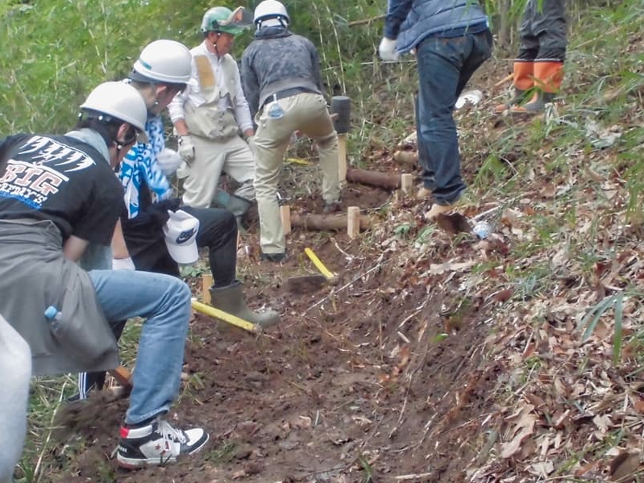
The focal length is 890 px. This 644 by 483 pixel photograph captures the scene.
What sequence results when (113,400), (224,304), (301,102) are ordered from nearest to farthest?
(113,400), (224,304), (301,102)

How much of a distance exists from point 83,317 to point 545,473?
202 centimetres

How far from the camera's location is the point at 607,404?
10.1 feet

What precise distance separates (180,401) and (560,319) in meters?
2.38

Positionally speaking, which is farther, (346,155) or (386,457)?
(346,155)

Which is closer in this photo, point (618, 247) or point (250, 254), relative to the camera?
point (618, 247)

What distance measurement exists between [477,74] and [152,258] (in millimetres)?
4968

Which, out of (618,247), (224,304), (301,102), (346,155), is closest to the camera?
(618,247)

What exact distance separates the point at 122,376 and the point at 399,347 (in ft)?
5.27

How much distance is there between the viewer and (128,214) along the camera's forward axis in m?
5.17

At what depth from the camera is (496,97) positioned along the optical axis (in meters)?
8.12

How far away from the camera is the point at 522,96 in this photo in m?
6.94

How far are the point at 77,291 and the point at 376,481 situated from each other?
60.7 inches

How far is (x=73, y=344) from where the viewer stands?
384cm

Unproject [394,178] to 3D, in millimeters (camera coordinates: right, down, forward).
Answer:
(661, -575, 8171)

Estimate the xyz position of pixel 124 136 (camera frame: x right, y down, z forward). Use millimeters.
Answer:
(-987, -524, 4420)

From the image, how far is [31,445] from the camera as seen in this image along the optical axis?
15.3 ft

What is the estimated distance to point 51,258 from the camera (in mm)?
3841

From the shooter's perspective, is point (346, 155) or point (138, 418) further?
point (346, 155)

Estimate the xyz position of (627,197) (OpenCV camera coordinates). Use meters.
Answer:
(1.51, -0.22, 4.48)

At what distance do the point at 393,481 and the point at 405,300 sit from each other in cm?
195

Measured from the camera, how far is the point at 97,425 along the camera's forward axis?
15.8 ft

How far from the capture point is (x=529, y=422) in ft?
10.6
